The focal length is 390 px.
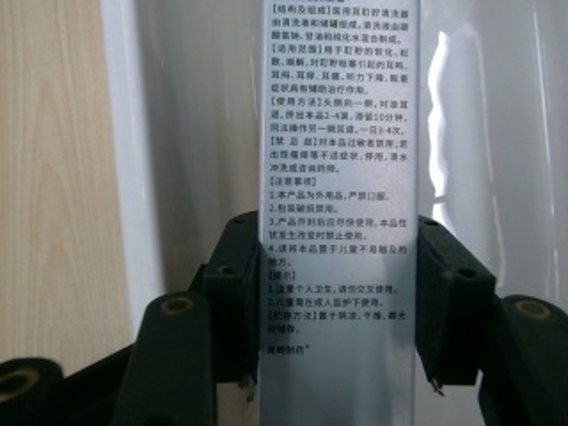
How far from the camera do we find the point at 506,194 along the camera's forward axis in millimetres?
204

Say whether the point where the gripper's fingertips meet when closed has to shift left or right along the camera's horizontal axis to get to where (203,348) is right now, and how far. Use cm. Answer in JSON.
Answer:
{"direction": "left", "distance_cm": 2.3}

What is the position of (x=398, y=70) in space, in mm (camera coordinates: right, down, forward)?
(26, -32, 85)

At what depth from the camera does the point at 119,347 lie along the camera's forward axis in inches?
8.40

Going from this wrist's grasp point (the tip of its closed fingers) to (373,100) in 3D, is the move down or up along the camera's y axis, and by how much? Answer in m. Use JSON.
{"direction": "up", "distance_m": 0.032}

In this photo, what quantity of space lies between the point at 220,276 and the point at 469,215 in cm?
17.4

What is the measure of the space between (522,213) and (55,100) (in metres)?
0.260

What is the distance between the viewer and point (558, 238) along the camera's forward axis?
0.667ft

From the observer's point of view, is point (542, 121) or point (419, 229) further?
point (542, 121)

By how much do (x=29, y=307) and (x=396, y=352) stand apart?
0.211 meters

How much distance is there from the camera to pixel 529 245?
0.670ft

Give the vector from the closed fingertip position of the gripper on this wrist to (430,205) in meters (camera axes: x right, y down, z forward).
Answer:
(0.067, -0.011, 0.093)

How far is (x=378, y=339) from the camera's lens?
0.276 ft

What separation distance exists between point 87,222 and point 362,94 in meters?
0.180

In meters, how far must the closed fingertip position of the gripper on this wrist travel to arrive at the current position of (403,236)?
0.031

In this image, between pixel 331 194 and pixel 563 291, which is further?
pixel 563 291

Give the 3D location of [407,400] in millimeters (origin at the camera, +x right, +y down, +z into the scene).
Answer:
(27, 41, 83)

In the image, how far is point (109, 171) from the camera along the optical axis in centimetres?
21.1

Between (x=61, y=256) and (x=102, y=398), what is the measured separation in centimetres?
17.5

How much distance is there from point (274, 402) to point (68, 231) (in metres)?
0.176

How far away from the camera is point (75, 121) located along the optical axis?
0.690 feet

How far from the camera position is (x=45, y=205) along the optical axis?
21.2 cm

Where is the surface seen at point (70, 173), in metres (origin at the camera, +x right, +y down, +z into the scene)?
(-0.116, -0.022, 0.211)

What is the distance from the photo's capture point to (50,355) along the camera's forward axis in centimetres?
21.5

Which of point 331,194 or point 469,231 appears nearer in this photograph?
point 331,194
